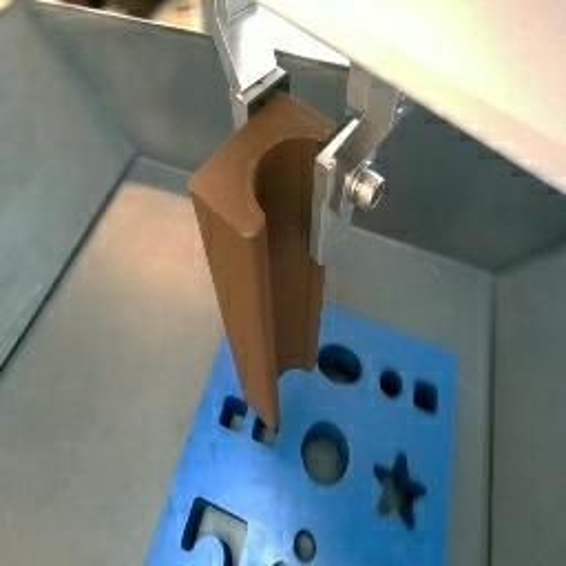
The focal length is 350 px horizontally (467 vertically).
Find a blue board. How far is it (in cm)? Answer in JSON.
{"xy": [388, 423], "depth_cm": 31.6}
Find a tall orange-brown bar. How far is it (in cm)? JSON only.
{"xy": [253, 197], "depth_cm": 11.3}
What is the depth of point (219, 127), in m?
0.465
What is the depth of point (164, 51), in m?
0.436
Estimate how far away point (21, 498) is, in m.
0.344
